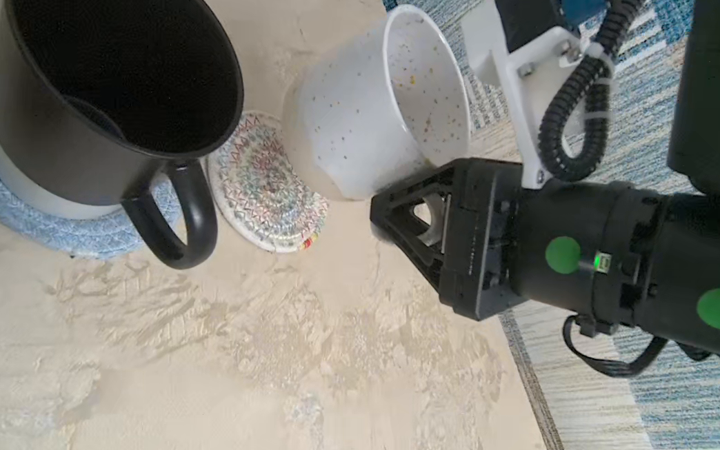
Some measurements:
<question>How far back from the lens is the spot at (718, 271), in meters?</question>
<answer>It's about 0.155 meters away.</answer>
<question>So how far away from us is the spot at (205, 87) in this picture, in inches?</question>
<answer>The depth is 9.3 inches.</answer>
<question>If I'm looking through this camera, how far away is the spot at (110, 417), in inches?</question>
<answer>Roughly 9.4 inches.</answer>
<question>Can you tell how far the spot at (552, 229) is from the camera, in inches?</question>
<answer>About 7.7 inches.</answer>
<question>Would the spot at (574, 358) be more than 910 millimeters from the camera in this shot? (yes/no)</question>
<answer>no</answer>
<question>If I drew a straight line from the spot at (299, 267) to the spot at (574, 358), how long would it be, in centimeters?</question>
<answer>My estimate is 39.9 centimeters.</answer>
